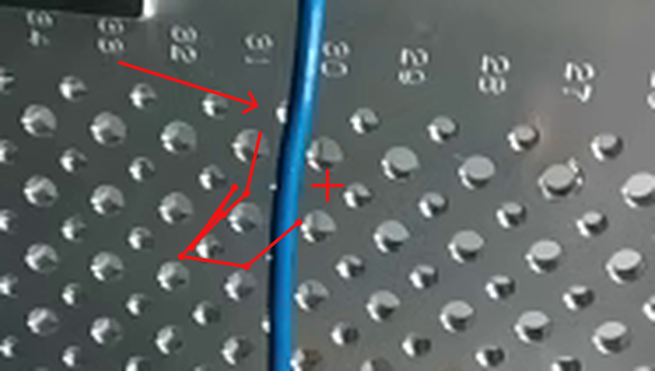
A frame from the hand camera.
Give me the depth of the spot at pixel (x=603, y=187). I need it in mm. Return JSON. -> {"answer_mm": 268}
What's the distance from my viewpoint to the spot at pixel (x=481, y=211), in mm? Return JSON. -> {"answer_mm": 275}
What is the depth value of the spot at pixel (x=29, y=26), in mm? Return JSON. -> {"answer_mm": 284}
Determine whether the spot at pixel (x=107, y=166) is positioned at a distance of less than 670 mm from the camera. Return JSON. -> {"answer": true}
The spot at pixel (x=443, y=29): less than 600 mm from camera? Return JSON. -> {"answer": true}
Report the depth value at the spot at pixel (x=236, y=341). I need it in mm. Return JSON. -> {"answer_mm": 299}
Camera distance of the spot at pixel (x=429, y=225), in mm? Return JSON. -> {"answer_mm": 278}
